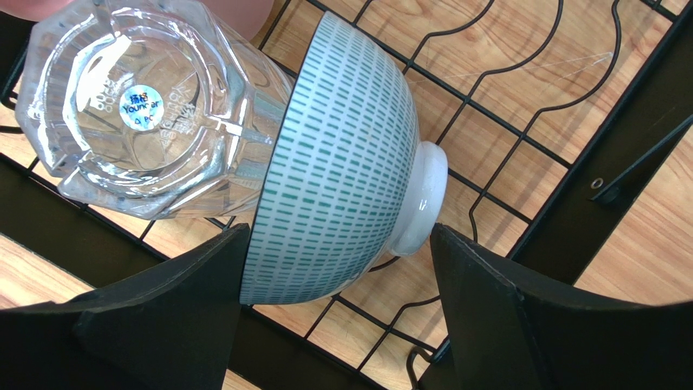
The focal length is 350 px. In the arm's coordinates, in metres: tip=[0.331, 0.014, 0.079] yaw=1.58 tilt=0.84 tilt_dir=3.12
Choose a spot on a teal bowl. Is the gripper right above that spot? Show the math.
Teal bowl: at (341, 162)
Spot straight below the gripper: (340, 233)
Error right in the image ~ 0.000 m
Error up in the image ~ 0.028 m
Image right, in the arm's axes = (cos(yaw), sin(yaw)) = (cos(1.58), sin(1.58)) = (-0.009, 1.000)
Image up, in the arm's axes = (-sin(yaw), cos(yaw)) = (-1.000, -0.009)
Move = error right * image right + error up * image up = 0.000 * (-0.009, 1.000) + 0.028 * (-1.000, -0.009) = (-0.028, 0.000) m
Goal = tip + move = (0.331, 0.014) + (-0.028, 0.000) = (0.303, 0.014) m
Distance to move = sqrt((-0.028)**2 + 0.000**2) = 0.028 m
Lined up (within 0.02 m)? 0.028 >= 0.02, so no
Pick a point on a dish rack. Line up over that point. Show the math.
Dish rack: at (570, 219)
Spot straight below the gripper: (340, 233)
Error right in the image ~ 0.111 m
Error up in the image ~ 0.003 m
Image right, in the arm's axes = (cos(yaw), sin(yaw)) = (cos(1.58), sin(1.58)) = (-0.009, 1.000)
Image up, in the arm's axes = (-sin(yaw), cos(yaw)) = (-1.000, -0.009)
Move = error right * image right + error up * image up = 0.111 * (-0.009, 1.000) + 0.003 * (-1.000, -0.009) = (-0.004, 0.111) m
Goal = tip + move = (0.331, 0.014) + (-0.004, 0.111) = (0.327, 0.125) m
Distance to move = sqrt((-0.004)**2 + 0.111**2) = 0.111 m
Already lined up (within 0.02 m)? 0.111 >= 0.02, so no
